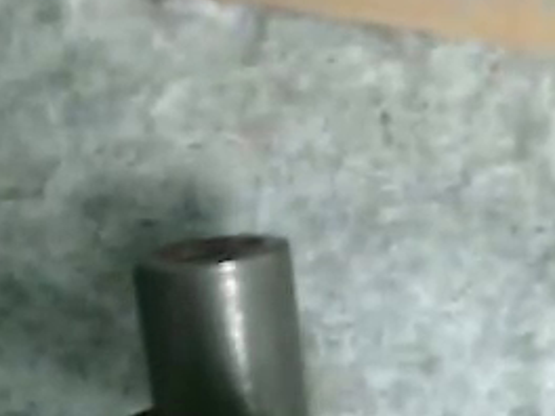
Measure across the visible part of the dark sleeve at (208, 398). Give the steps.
True size: about 1.8 cm
Edge pixels: (153, 406), (305, 385)
Size in pixels = sqrt((305 - 153)^2 + (406 - 385)^2) = 153 px
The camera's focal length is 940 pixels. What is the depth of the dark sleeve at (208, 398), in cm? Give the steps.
Distance from the camera = focal length * true size / size in pixels = 940 * 1.8 / 153 = 11.1 cm
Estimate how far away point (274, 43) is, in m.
0.130
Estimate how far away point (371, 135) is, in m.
0.130
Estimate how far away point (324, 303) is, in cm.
12.9
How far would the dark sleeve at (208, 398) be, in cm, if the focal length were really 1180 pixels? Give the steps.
Distance from the camera = focal length * true size / size in pixels = 1180 * 1.8 / 153 = 13.9 cm
